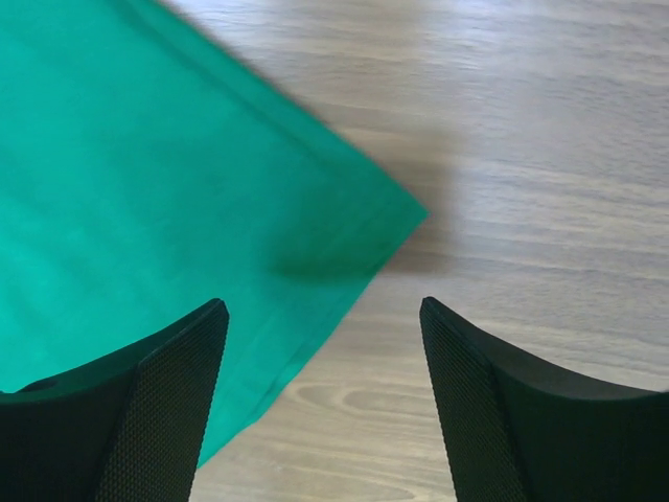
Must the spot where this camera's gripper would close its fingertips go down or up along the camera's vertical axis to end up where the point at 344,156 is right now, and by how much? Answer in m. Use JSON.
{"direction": "up", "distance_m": 0.054}

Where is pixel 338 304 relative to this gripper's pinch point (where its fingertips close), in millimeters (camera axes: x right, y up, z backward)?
(6, -3, -30)

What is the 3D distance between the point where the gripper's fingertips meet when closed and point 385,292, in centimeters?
3.6

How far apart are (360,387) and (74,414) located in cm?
15.3

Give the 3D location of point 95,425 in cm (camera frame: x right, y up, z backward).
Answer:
(-4.2, -3.0, -7.1)

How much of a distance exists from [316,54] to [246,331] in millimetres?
121

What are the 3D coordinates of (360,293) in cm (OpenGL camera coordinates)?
(1.0, -1.7, -17.6)

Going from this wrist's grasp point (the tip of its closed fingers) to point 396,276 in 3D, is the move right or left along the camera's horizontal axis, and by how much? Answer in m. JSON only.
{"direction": "right", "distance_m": 0.030}

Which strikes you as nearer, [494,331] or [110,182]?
[110,182]

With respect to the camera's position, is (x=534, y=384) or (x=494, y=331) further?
(x=494, y=331)

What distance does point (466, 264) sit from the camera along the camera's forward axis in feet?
0.541

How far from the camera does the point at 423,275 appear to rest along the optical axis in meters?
0.169

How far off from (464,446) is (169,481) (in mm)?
73

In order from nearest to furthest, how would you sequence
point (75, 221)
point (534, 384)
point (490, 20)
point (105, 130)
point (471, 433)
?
point (534, 384), point (471, 433), point (490, 20), point (105, 130), point (75, 221)

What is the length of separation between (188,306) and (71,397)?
12.3 cm

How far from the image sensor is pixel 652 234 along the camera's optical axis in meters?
0.152

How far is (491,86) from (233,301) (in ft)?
0.432

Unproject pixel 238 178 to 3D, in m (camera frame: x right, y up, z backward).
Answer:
(-0.036, 0.028, -0.154)

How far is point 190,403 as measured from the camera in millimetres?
115

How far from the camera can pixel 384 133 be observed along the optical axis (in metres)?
0.142

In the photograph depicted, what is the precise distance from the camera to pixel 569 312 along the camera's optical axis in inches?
6.79

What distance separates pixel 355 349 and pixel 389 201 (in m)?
0.075

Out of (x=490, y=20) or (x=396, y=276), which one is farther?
(x=396, y=276)

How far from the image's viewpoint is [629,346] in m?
0.179

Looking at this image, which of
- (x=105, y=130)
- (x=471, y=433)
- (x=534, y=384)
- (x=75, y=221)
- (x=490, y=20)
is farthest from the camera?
(x=75, y=221)

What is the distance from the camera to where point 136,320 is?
193 millimetres

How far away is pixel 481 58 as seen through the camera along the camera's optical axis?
12.8 centimetres
